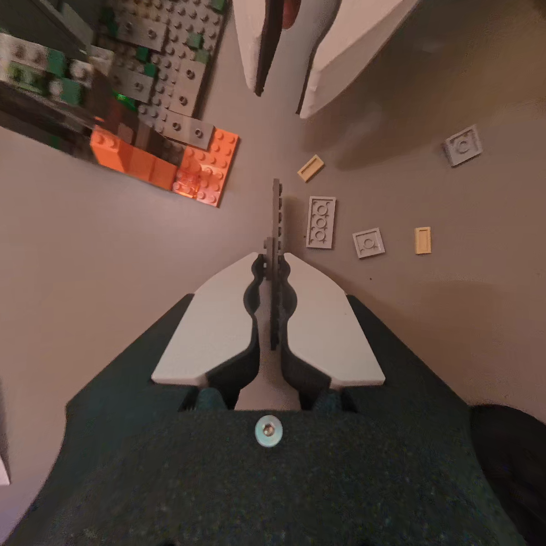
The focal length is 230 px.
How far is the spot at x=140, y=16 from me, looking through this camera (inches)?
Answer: 5.8
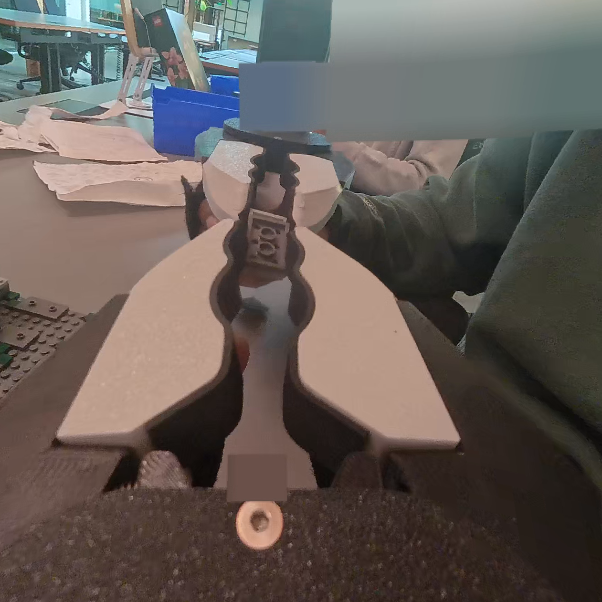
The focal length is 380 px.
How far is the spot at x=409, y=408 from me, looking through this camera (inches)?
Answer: 2.9
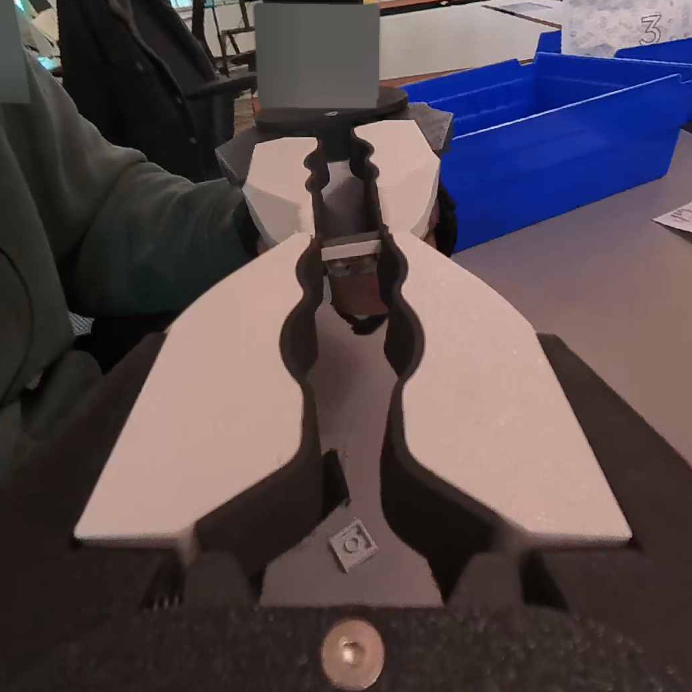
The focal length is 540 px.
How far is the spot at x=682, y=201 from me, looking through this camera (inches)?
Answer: 18.1
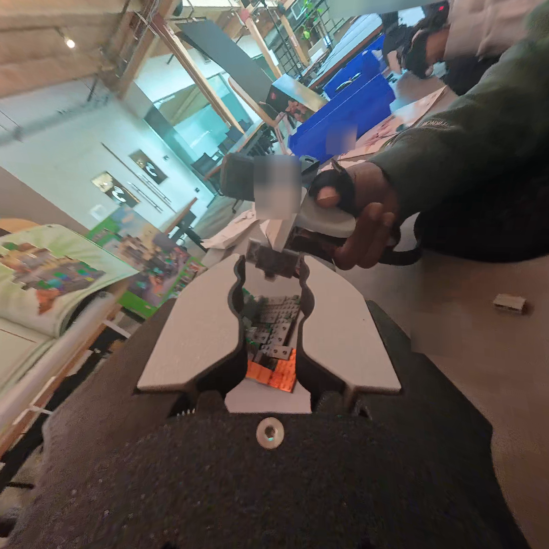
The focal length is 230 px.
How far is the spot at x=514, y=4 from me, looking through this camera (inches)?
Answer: 18.4
